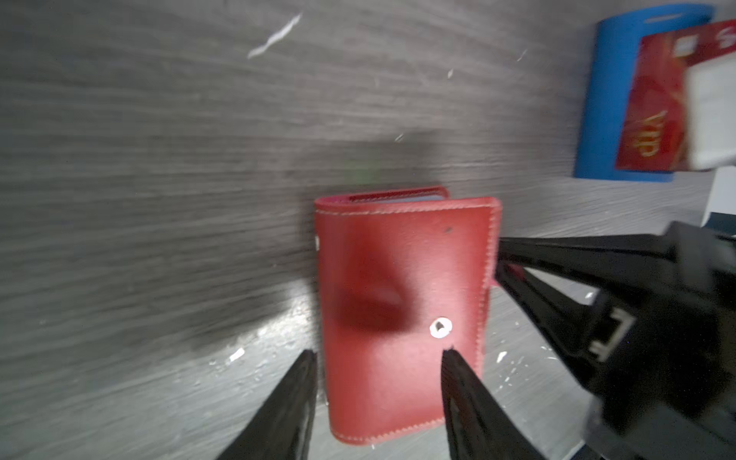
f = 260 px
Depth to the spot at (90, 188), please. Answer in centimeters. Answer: I'd estimate 7.5 cm.
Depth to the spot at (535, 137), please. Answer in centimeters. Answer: I'd estimate 17.0 cm.
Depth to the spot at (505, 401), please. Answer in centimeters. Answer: I'd estimate 21.6 cm.
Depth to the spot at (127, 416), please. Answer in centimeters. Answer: I'd estimate 9.0 cm.
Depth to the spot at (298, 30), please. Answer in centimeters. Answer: I'd estimate 9.2 cm.
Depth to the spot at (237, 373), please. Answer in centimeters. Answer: I'd estimate 10.5 cm.
